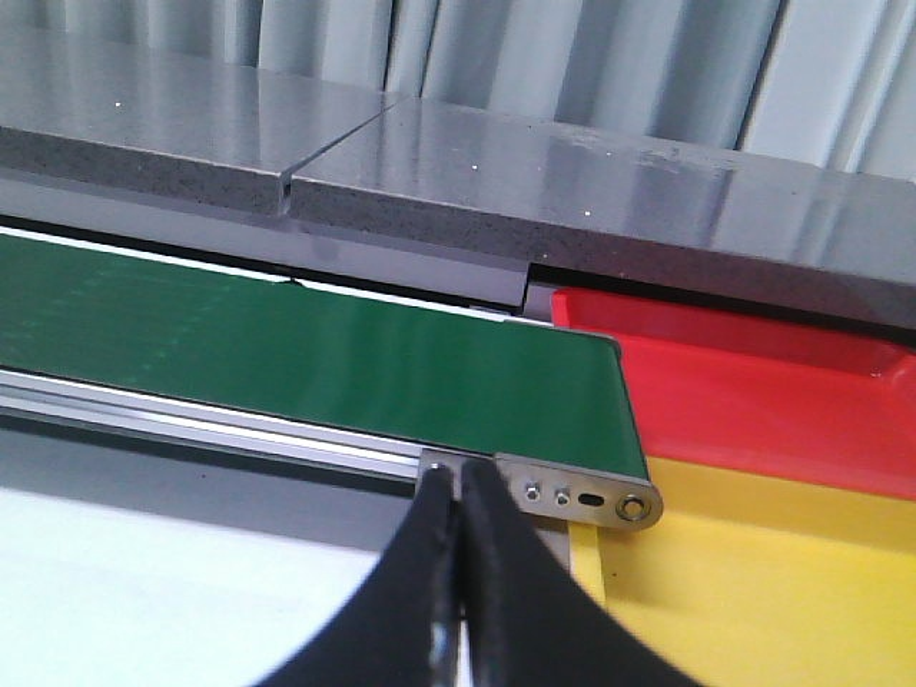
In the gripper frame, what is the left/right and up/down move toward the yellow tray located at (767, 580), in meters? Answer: 0.163 m to the right and 0.184 m down
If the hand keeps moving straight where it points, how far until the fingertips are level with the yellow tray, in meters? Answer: 0.201 m
